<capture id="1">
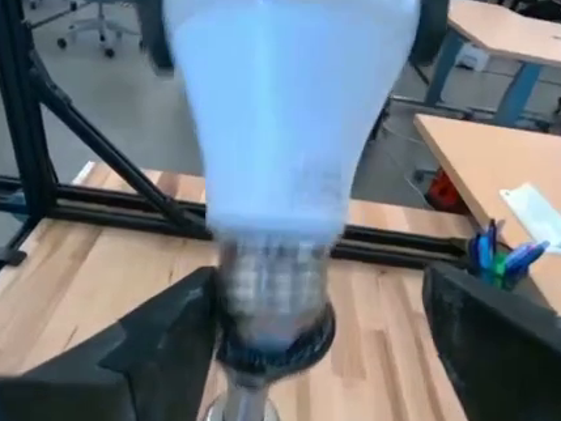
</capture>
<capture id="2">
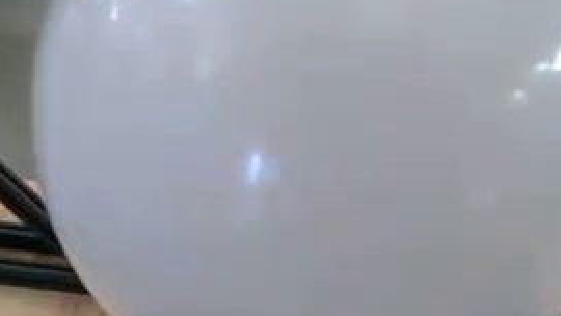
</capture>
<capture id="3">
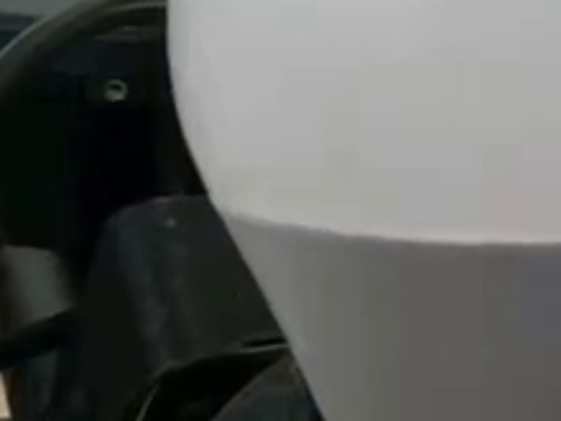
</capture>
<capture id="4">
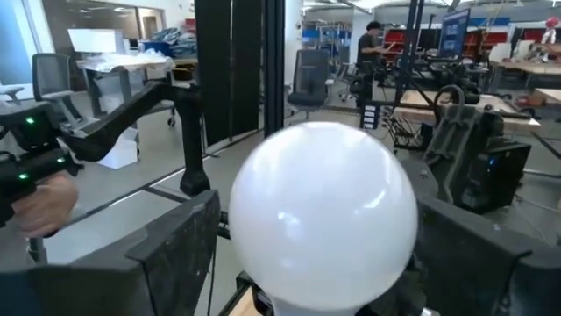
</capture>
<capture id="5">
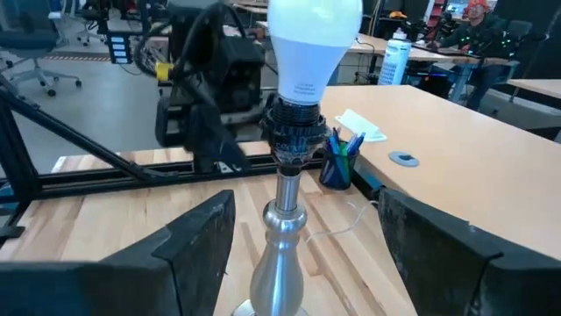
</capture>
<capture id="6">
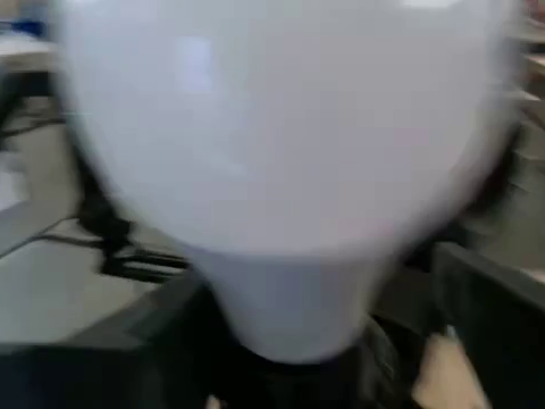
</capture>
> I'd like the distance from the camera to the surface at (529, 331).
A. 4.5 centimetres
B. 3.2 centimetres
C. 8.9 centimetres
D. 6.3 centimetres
D
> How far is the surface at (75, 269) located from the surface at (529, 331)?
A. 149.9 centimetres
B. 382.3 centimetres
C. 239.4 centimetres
C
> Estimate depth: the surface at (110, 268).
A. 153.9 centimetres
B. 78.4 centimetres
B
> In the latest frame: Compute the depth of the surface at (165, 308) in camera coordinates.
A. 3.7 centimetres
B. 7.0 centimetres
B
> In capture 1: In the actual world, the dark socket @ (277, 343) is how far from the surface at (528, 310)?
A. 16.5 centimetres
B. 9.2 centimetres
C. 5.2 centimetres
C
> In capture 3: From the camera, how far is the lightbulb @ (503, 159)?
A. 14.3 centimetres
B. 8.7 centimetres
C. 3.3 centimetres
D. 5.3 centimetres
D
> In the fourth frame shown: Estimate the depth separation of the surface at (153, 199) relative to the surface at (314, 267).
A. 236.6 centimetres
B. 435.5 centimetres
A
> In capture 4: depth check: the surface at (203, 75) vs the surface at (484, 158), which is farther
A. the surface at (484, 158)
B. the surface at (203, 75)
B
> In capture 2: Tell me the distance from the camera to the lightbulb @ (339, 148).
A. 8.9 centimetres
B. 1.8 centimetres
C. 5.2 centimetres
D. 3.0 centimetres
C
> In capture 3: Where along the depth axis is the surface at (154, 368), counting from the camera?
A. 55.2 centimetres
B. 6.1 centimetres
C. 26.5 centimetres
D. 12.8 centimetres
D
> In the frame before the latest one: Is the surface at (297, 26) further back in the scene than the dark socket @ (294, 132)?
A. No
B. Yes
A
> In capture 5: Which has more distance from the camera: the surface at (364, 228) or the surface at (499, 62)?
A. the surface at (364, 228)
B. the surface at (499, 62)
B
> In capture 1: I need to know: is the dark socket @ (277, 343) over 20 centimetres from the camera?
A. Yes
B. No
B
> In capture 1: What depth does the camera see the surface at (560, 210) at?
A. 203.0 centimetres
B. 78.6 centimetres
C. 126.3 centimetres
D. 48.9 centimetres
B
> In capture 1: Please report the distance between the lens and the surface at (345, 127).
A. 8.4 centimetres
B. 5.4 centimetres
A
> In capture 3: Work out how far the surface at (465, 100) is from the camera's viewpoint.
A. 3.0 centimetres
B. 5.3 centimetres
B
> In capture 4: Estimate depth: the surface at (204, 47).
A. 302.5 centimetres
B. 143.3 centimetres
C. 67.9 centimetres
A
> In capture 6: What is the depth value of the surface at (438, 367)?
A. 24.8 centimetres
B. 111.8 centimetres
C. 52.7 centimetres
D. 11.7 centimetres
C
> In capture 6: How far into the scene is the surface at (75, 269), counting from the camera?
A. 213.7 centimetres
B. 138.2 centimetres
A
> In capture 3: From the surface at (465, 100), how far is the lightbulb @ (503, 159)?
0.5 centimetres
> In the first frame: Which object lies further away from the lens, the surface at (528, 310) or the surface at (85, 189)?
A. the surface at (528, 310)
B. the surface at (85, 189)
B
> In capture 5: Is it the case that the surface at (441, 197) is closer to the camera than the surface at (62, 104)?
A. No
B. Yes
B
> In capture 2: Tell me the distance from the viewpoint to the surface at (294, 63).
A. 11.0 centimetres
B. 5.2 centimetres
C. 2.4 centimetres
B
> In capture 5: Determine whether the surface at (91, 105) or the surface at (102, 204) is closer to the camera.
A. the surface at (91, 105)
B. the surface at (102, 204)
B
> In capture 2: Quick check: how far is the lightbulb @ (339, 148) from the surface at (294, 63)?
0.7 centimetres
